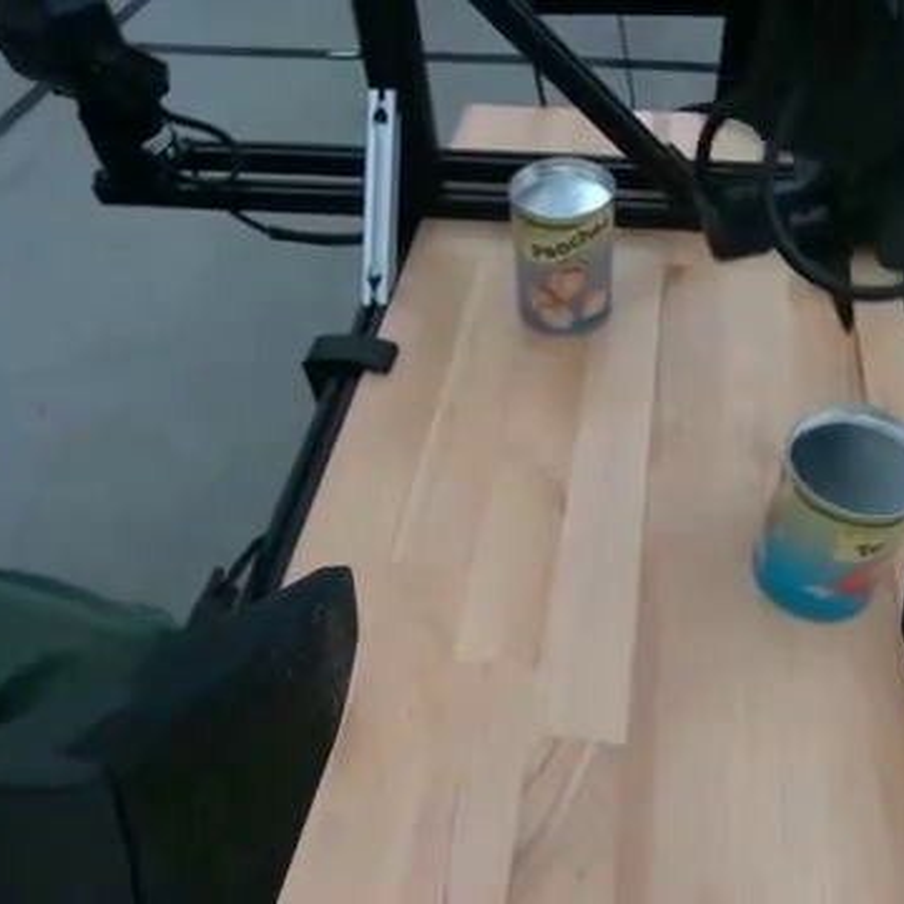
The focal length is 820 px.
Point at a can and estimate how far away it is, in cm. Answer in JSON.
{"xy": [855, 490], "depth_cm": 36.8}
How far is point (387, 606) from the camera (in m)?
0.444
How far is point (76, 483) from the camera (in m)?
1.629
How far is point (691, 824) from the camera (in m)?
0.369
